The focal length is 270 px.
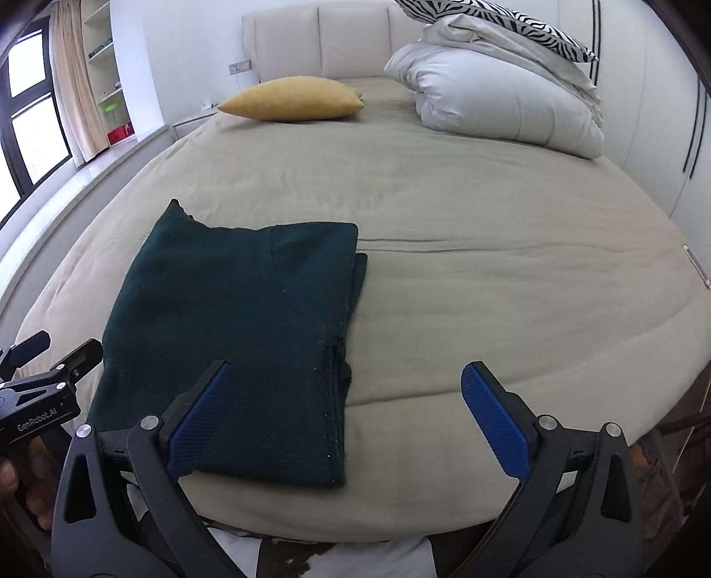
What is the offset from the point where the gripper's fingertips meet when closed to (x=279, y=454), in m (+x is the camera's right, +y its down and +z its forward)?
(-0.043, 0.066, 0.012)

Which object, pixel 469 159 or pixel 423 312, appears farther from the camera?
pixel 469 159

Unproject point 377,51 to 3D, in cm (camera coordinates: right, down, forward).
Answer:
(17.9, -143.9, 122.4)

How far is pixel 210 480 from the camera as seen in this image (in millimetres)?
144

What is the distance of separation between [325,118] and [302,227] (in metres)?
0.58

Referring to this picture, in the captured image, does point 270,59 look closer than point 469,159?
No

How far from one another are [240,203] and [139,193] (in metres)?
0.33

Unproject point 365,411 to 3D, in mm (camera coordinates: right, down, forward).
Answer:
(13, 91, 187)

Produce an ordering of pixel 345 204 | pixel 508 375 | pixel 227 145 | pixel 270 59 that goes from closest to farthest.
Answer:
1. pixel 508 375
2. pixel 345 204
3. pixel 227 145
4. pixel 270 59

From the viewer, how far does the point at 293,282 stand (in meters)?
0.23

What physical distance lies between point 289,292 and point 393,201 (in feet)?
0.72

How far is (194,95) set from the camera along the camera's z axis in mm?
1497

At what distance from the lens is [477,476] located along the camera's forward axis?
0.480 ft

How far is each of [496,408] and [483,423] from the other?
1.3cm

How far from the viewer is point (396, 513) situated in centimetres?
13.3

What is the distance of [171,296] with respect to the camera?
21.5 cm

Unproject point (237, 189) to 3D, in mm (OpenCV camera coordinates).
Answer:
(-181, -159, 407)

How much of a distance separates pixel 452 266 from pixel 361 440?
19.7 cm

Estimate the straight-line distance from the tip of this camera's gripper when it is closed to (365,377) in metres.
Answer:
0.08

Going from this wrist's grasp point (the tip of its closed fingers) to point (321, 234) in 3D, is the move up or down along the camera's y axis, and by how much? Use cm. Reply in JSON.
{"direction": "up", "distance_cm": 8.9}

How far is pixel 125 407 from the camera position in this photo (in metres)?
0.15

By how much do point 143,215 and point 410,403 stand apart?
50.7cm

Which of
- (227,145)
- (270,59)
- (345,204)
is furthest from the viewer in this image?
(270,59)

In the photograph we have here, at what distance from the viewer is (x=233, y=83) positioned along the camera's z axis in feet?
4.85

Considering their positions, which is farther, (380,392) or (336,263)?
(336,263)

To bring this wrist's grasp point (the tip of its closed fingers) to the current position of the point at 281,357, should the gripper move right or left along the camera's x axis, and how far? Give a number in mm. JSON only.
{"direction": "left", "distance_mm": 46}

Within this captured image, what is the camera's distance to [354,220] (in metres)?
0.34
